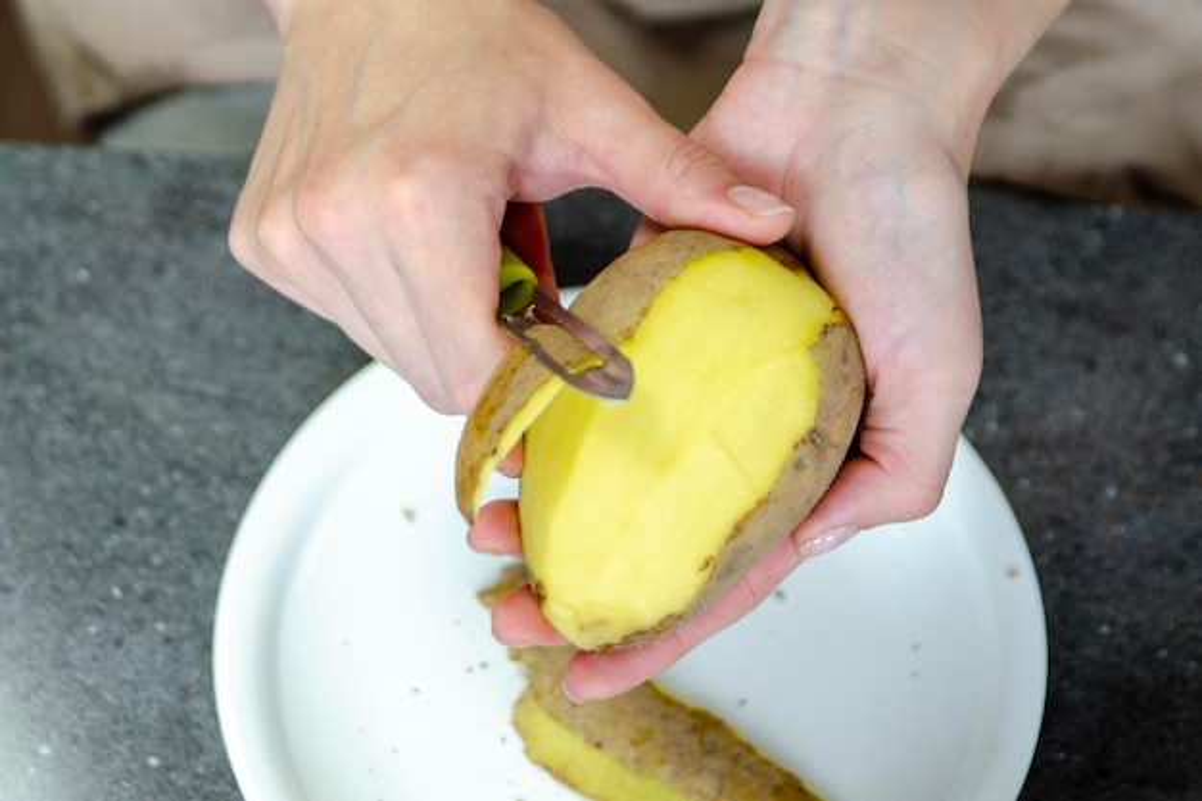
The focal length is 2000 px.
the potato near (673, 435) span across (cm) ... 8.0
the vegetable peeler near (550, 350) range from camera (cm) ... 50.3
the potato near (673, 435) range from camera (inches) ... 20.1
